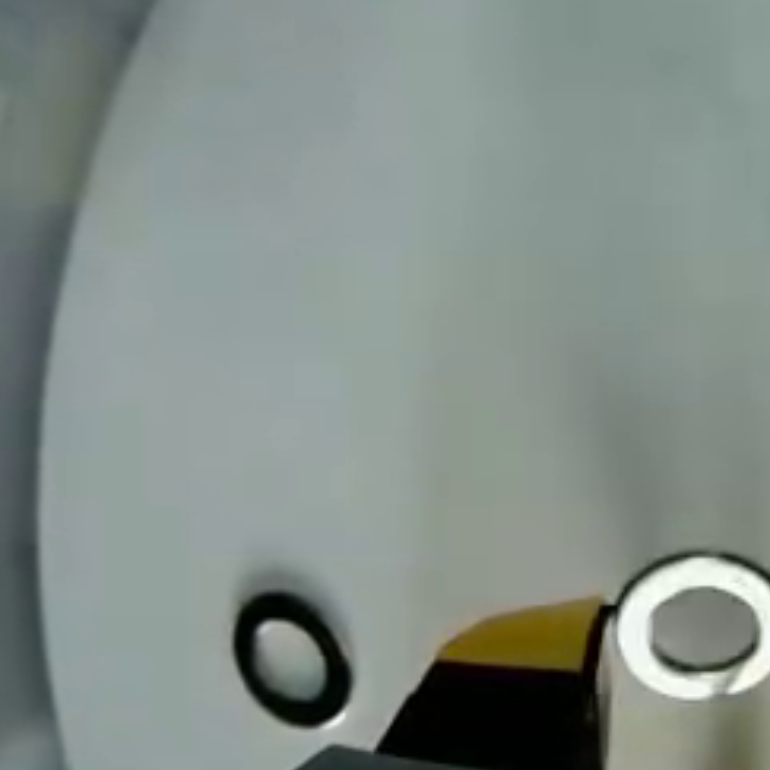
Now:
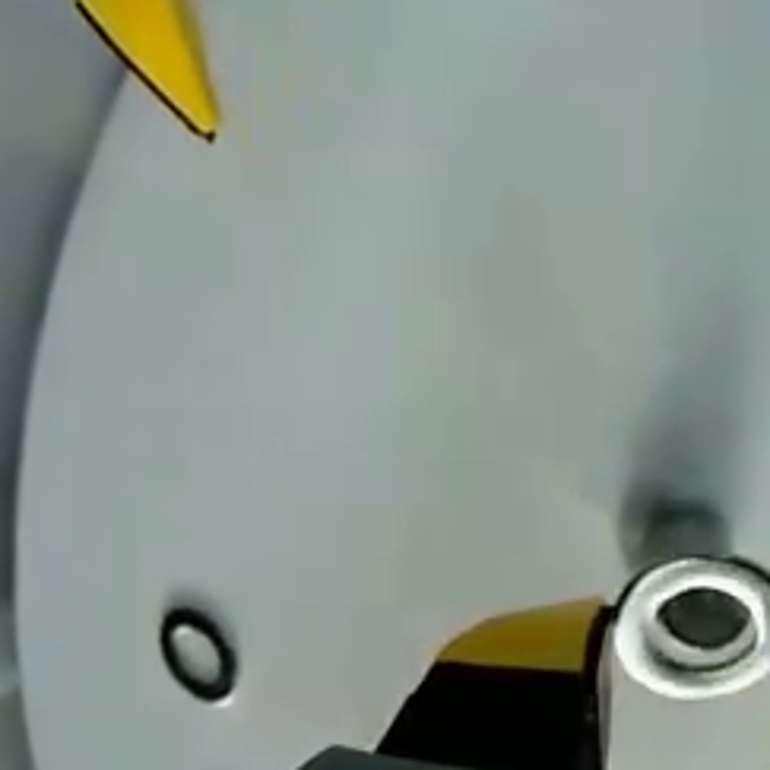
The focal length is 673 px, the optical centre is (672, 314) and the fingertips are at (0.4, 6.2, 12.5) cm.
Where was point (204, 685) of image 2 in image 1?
[303, 702]
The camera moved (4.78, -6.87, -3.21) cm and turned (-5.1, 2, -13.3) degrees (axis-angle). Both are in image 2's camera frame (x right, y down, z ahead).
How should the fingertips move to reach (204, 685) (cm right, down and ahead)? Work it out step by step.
Match in image 1: (303, 702)
Lens distortion: too large to triangulate
Depth by eye ≈ 16.4 cm
Right of the camera ≈ -16.2 cm
Down from the camera ≈ 12.8 cm
From the fingertips = (right, down, depth) − fingertips = (-16.2, 12.8, 16.4) − (0.4, 6.2, 12.5) = (-16.6, 6.6, 3.9) cm
Is that point where the fingertips would close? no
